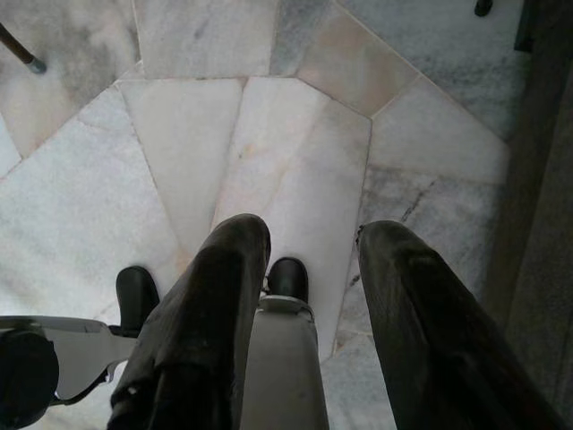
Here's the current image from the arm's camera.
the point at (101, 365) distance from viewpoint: 44.0 centimetres
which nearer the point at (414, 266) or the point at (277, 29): The point at (414, 266)
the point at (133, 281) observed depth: 63.4 centimetres
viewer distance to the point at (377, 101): 64.7 centimetres
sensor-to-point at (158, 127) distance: 66.9 centimetres
